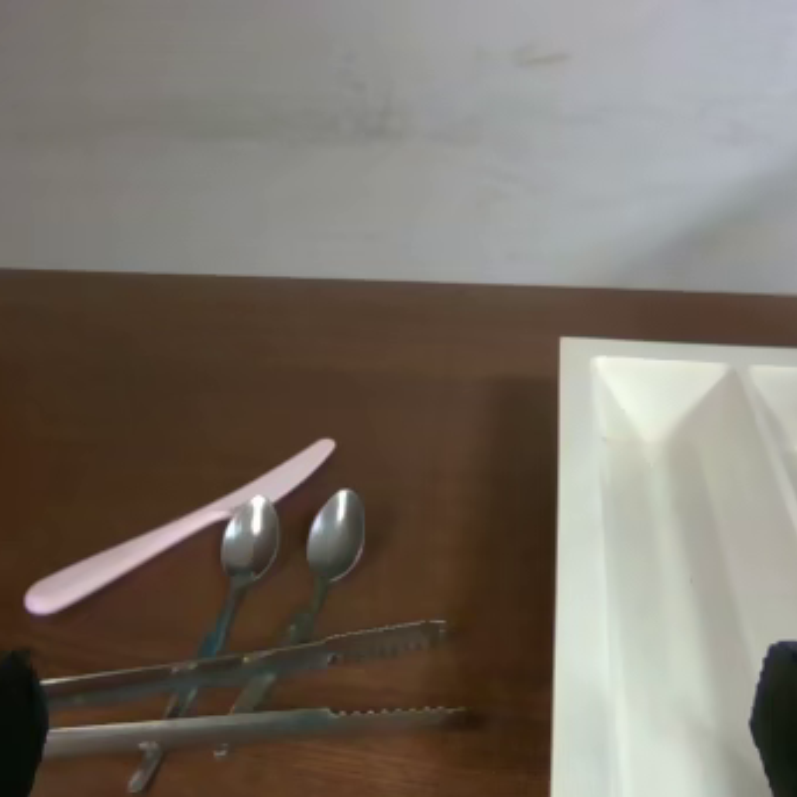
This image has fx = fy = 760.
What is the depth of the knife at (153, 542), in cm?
37.2
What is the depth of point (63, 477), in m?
0.42
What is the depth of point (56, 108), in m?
0.60
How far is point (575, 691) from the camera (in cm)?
23.5
